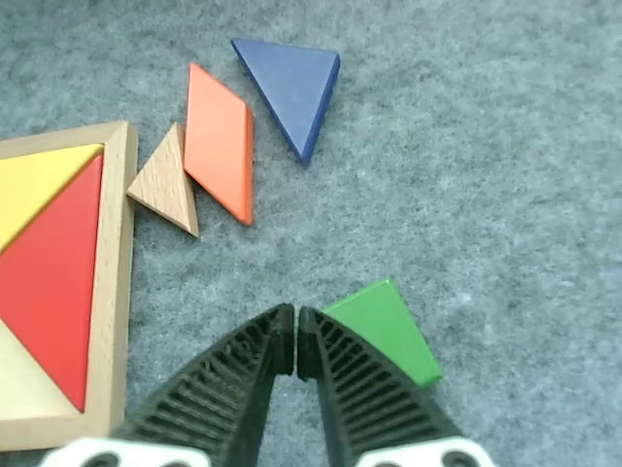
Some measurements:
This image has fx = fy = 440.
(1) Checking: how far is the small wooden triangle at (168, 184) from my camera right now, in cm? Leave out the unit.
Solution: 16.6
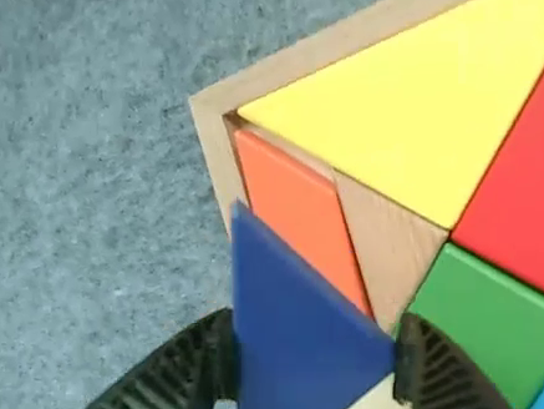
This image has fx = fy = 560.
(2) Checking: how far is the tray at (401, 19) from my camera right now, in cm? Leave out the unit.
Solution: 13.4
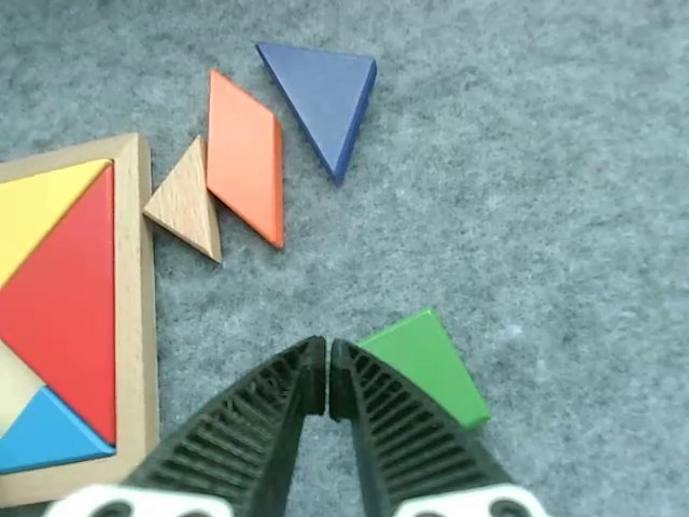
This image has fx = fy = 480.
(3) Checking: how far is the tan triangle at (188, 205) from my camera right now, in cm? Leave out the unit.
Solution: 16.6
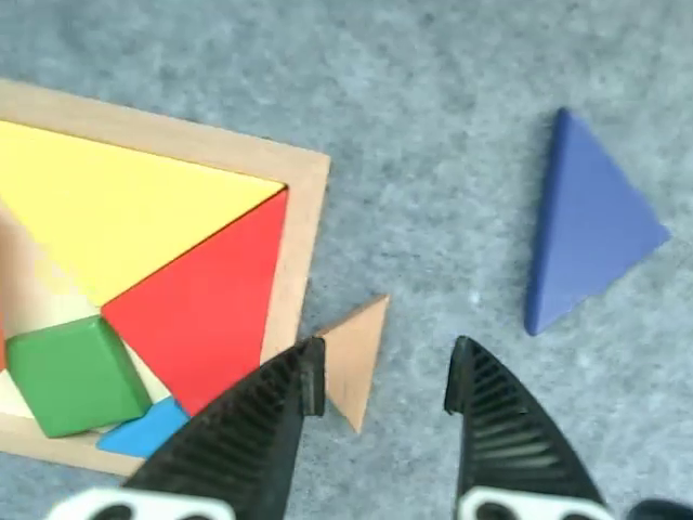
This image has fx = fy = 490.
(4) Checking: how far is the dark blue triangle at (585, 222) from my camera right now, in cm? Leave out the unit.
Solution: 13.3
